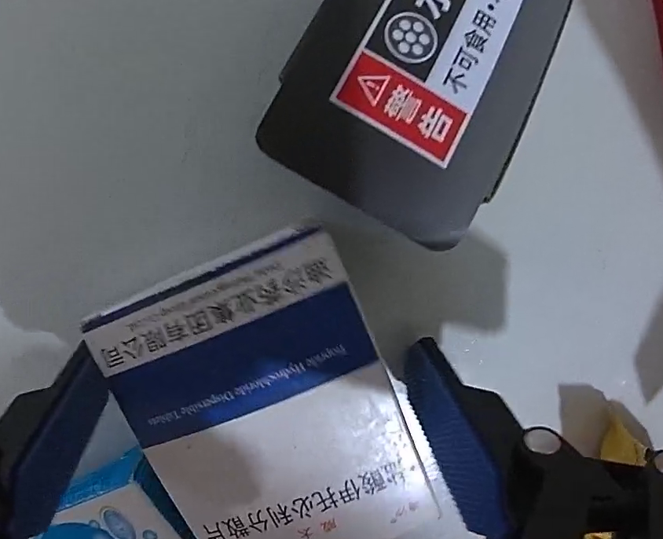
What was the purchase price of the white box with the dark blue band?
The price of the box cannot be determined from the photo.
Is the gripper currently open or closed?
The gripper is open, with its two jaws spread apart.
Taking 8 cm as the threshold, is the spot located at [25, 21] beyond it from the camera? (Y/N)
Y
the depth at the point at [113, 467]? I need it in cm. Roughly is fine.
Looks like 12 cm.
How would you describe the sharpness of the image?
Somewhat soft and slightly blurred.
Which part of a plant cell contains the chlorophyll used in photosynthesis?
Chlorophyll is contained in the chloroplasts.
